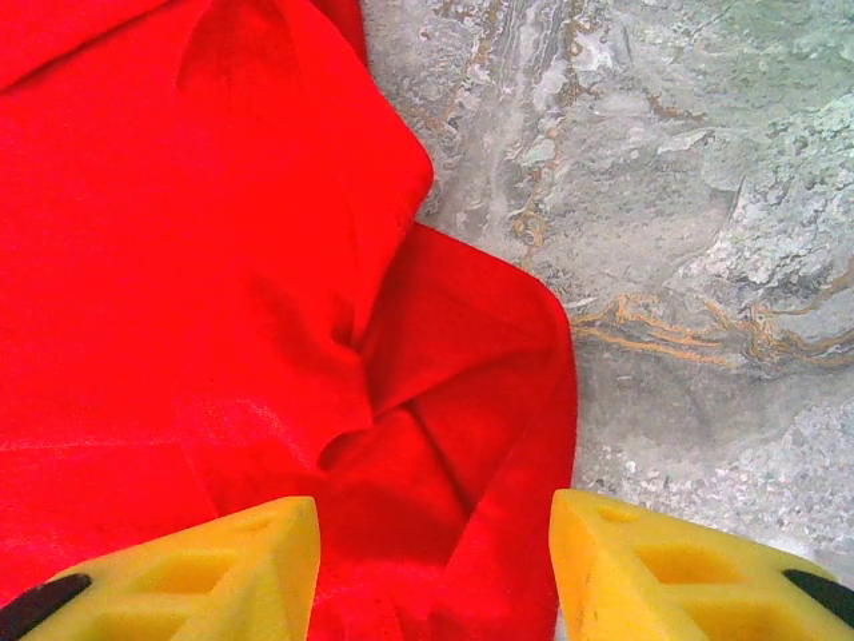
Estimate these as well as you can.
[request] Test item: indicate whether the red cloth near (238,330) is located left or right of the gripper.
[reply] left
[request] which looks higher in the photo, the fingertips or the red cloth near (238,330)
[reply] the red cloth near (238,330)
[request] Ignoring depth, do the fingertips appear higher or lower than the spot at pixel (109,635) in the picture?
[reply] higher
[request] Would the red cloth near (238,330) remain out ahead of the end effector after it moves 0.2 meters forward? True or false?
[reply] false
